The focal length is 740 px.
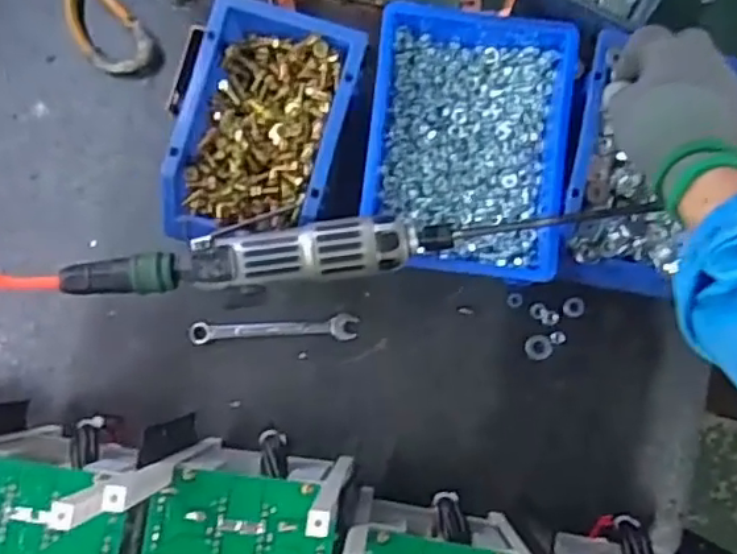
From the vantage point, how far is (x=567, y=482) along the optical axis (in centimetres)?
57.7

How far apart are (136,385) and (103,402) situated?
1.09 inches

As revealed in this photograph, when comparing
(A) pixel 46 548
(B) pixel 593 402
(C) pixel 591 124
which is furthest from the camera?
(B) pixel 593 402

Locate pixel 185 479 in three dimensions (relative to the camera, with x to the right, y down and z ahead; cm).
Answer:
(-11.0, 12.2, 45.3)

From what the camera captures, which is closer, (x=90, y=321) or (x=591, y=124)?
(x=591, y=124)

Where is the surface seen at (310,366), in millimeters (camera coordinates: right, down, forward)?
(-45, 71, 591)

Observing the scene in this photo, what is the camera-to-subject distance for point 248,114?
1.826 feet

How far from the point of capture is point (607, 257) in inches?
21.68

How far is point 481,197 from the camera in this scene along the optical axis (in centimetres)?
58.2

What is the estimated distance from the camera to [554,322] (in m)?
0.587

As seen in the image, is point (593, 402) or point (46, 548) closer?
point (46, 548)

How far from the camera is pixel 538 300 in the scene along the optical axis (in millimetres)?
588

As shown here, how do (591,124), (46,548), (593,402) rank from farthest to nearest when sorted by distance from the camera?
1. (593,402)
2. (591,124)
3. (46,548)

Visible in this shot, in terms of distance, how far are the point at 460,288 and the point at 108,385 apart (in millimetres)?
287

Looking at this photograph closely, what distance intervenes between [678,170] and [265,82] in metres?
0.302

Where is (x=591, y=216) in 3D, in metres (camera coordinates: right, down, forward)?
(0.165, -0.044, 0.543)

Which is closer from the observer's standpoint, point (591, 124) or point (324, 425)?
point (591, 124)

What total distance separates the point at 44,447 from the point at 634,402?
440 millimetres

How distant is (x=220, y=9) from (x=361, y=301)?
23.7 centimetres

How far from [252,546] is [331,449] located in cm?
14.2

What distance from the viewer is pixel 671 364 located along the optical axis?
1.881 ft

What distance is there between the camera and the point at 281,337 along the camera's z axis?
593 millimetres

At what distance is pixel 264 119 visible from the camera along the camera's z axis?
56.0cm
